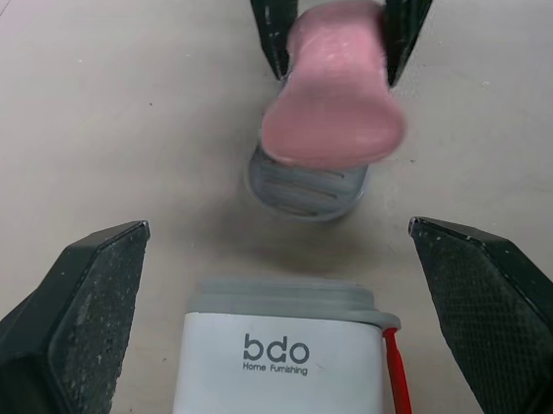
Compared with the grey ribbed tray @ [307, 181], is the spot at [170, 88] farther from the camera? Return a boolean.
True
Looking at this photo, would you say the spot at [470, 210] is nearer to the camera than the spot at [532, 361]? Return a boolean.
False
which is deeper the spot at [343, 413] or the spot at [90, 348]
The spot at [343, 413]
